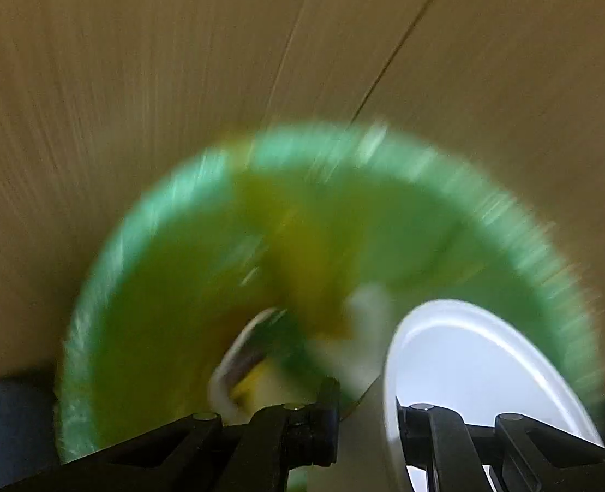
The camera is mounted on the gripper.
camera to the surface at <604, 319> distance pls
23.2 cm

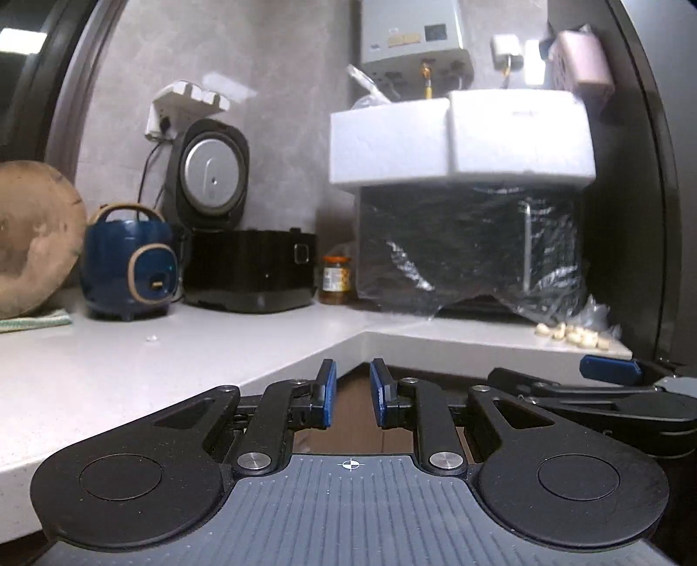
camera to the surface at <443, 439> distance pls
6.7 cm

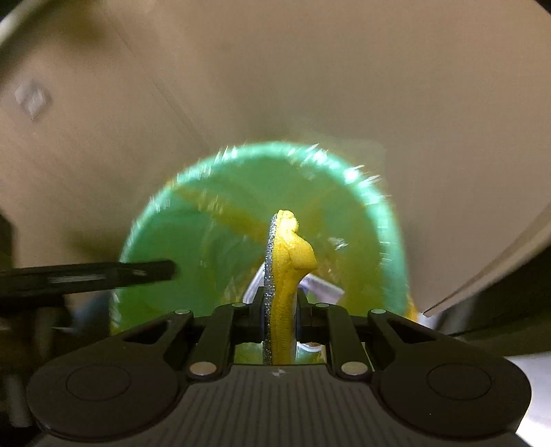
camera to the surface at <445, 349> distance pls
5.5 cm

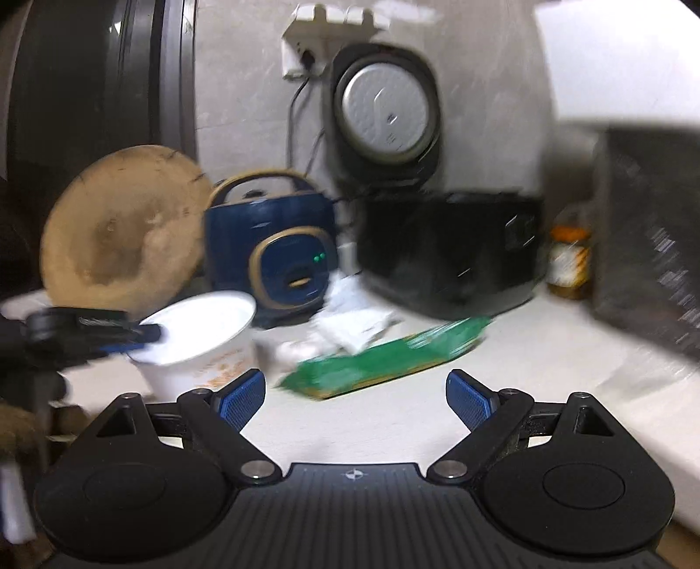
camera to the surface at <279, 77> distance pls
55.7 cm

